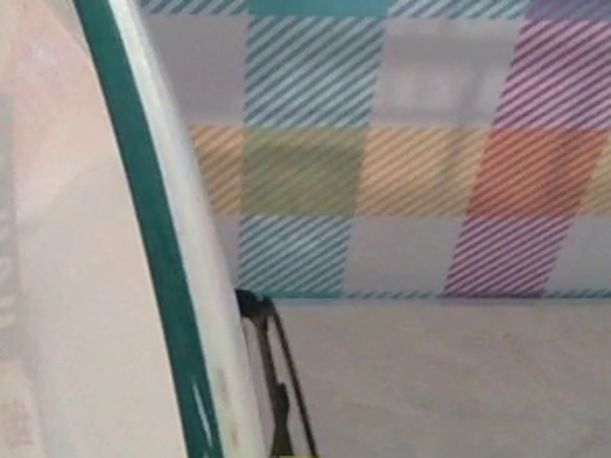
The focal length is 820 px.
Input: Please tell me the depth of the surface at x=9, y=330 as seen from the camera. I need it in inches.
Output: ~7.8 in
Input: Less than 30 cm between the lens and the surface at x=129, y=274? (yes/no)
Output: yes
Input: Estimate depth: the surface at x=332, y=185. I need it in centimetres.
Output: ~61.1 cm
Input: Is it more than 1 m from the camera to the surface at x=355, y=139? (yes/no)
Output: no
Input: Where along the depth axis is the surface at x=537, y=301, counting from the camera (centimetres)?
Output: ~71.0 cm
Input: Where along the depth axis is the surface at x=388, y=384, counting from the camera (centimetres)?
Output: ~62.8 cm
